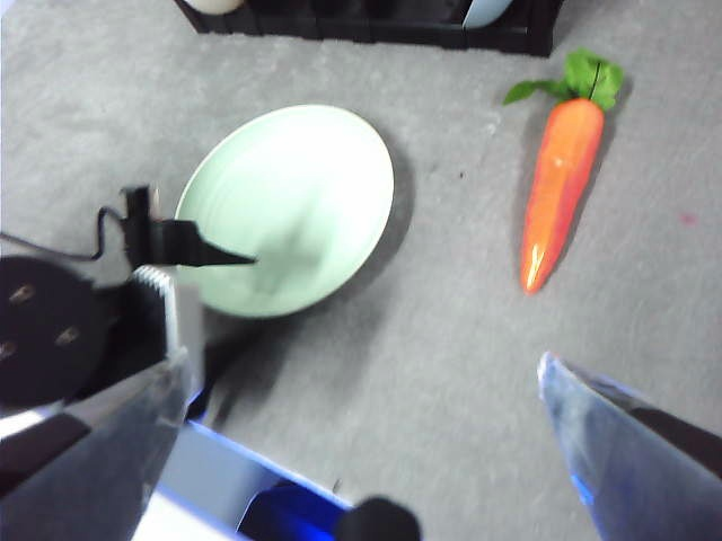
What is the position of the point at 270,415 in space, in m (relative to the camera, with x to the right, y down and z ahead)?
(-0.074, 0.108, 0.375)

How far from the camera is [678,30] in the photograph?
0.401 metres

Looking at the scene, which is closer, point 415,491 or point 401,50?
point 415,491

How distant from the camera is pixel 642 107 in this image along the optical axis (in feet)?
1.260

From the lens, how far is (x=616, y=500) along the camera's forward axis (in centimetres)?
10.2

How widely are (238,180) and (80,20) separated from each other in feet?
1.380

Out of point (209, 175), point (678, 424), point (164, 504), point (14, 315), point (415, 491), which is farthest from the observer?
point (209, 175)

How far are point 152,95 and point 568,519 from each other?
566mm

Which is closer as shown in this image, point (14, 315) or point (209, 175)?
point (14, 315)

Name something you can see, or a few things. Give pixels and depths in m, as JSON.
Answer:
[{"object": "carrot", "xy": [561, 182], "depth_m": 0.349}, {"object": "table", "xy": [452, 317], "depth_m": 0.364}, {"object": "rack", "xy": [371, 29], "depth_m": 0.484}]

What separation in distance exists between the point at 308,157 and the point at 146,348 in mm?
253

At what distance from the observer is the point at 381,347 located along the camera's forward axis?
37.1 centimetres

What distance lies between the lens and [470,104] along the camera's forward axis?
43.5 cm

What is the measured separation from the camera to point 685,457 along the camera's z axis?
3.32 inches

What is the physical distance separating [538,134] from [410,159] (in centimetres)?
10.4

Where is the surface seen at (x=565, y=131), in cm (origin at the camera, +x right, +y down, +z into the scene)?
(13.6, -9.6, 35.5)

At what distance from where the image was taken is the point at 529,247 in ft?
1.140

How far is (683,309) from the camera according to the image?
12.60 inches
